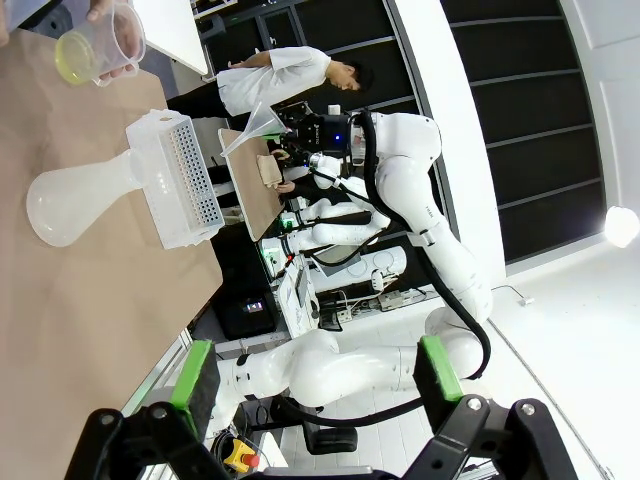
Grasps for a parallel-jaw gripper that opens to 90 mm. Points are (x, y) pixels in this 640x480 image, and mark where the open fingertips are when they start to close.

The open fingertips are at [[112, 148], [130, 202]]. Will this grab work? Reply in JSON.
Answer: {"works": true}

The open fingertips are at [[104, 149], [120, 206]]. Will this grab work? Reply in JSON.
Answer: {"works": true}

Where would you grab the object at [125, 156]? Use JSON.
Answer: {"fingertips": [[106, 150], [121, 203]]}

